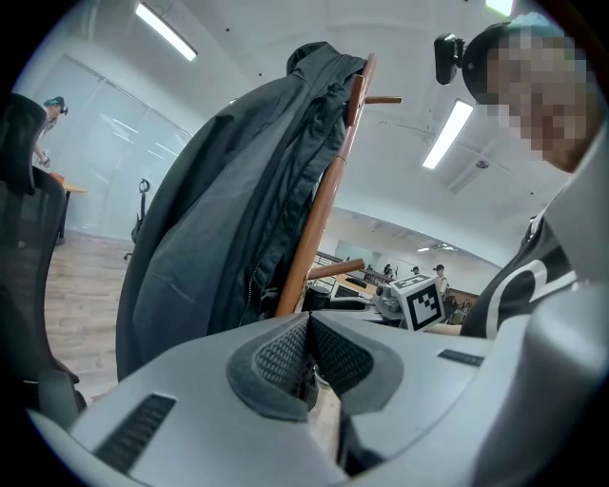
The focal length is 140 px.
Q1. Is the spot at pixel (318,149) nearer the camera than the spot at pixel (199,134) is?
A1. nope

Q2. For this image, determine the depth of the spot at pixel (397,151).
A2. approximately 99.1 inches

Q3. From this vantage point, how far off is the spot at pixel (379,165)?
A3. approximately 116.4 inches

